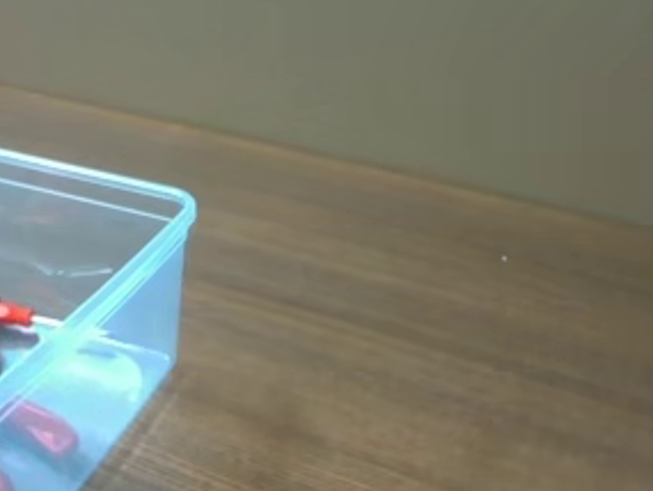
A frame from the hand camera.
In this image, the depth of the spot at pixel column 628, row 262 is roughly 551 mm.
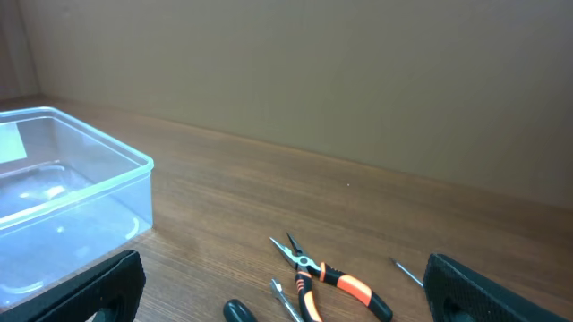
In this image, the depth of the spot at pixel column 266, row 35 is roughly 591 mm.
